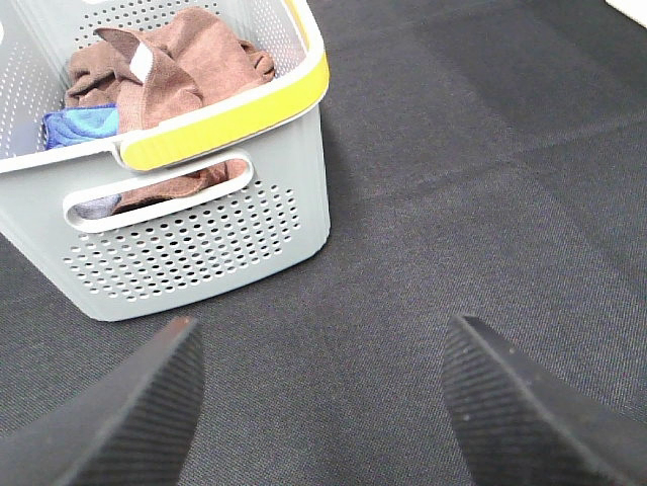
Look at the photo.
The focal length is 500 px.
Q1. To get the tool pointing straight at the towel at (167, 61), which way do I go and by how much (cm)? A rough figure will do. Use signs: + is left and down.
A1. [+14, -4]

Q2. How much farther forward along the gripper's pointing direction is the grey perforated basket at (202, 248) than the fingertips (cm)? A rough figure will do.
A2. 25

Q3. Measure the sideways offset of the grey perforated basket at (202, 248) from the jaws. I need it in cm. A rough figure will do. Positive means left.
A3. +9

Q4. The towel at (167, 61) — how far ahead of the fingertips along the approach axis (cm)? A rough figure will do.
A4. 41

